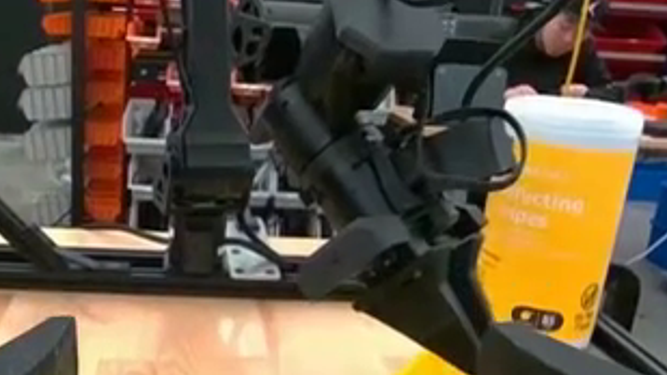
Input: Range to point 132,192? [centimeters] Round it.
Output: Approx. 222 cm.
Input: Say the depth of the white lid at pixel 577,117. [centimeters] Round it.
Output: Approx. 60 cm.
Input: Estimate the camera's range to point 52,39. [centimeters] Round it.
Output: Approx. 258 cm.
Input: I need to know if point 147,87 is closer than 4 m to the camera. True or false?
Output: True.
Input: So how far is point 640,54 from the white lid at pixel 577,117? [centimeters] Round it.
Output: Approx. 371 cm.
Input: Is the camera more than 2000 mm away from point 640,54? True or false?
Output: True.
